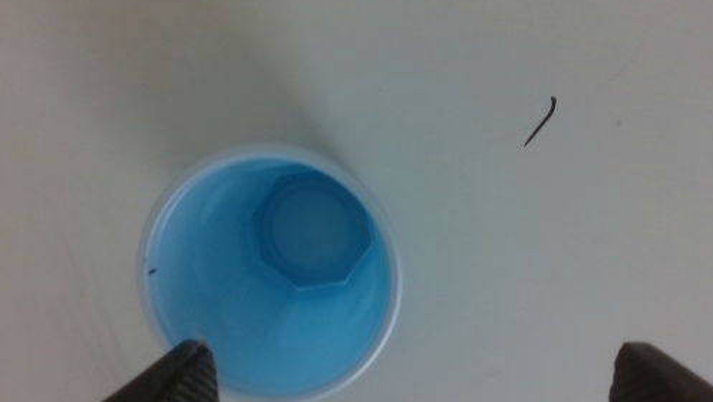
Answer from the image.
Measured from the camera, the cup at (x=271, y=276) sits behind the spot at (x=200, y=249) by 41 mm.
Measured from the camera, the spot at (x=106, y=49) sits behind the spot at (x=319, y=356) by 50 mm.
Seen from the camera, the spot at (x=557, y=280) lies at a depth of 244 mm.
